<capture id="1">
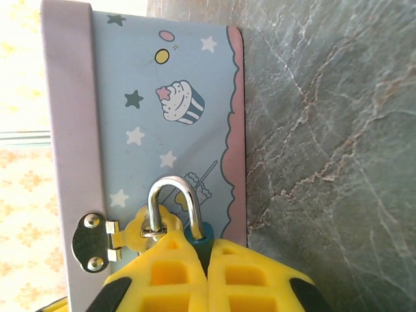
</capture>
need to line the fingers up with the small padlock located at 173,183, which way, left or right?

left

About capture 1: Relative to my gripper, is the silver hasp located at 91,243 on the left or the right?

Left, no doubt.

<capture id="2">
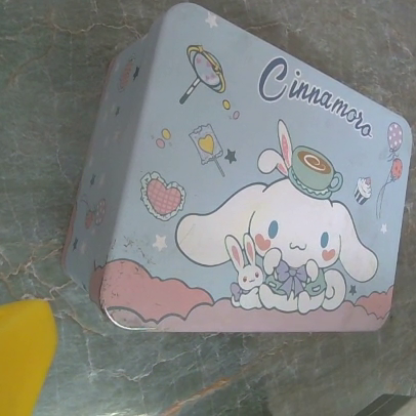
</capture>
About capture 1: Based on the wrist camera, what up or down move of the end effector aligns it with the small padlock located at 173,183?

I'd say 0.023 m up.

